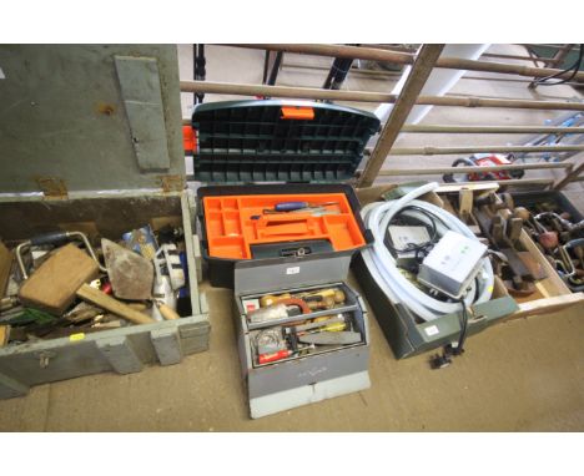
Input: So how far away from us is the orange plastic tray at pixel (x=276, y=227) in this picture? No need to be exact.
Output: around 116 centimeters
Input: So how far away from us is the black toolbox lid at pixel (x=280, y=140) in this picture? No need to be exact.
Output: around 114 centimeters
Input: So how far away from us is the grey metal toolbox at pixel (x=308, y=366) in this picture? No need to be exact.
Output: around 106 centimeters
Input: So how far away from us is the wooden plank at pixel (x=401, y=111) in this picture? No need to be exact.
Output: around 119 centimeters
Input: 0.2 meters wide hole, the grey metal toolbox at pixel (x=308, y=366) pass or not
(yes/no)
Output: no
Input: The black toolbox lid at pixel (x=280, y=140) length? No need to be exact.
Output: around 53 centimeters
